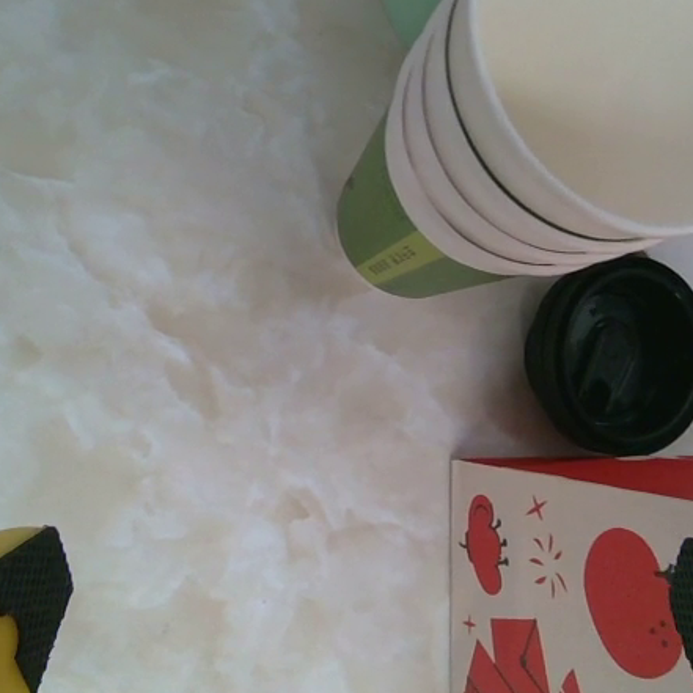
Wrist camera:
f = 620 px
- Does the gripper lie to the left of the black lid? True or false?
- True.
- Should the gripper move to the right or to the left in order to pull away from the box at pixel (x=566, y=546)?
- Left.
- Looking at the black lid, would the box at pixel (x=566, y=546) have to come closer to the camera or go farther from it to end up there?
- Farther.
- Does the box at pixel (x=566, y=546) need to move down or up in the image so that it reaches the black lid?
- Up.
